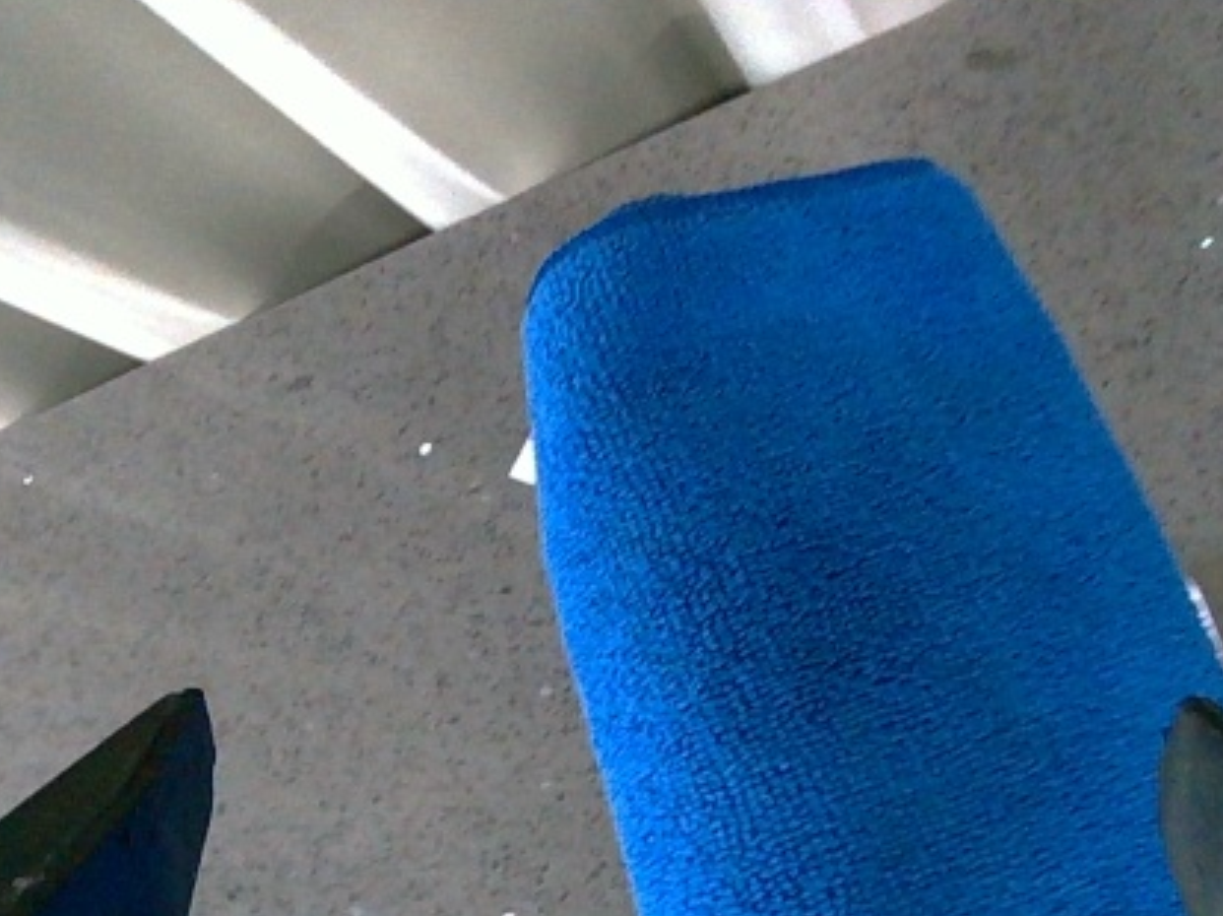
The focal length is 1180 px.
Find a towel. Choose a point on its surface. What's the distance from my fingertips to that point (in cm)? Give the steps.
Where the fingertips would meet: at (669, 741), depth ≈ 10.2 cm
Towel: at (864, 687), depth ≈ 19.1 cm
Ahead = object depth - fingertip depth = 19.1 - 10.2 = 8.9 cm
Right of the fingertips ≈ 3.9 cm
Down from the fingertips ≈ 1.0 cm
Straight-line distance = sqrt(ahead^2 + right^2 + down^2) = sqrt(8.9^2 + 3.9^2 + 1.0^2) = 9.8 cm
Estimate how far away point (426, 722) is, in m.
0.407
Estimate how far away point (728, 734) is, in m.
0.190
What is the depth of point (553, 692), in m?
0.388
